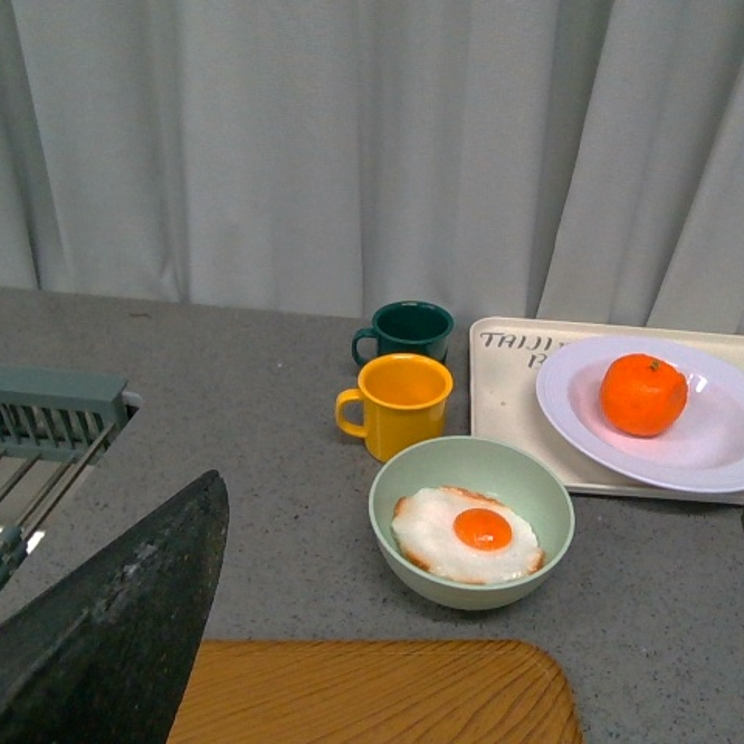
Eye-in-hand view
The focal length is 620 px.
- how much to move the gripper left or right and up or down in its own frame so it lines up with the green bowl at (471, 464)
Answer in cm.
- It's 2.7cm to the right and 22.1cm down in the gripper's frame.
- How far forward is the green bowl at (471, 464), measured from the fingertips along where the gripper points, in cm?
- 29.5cm ahead.
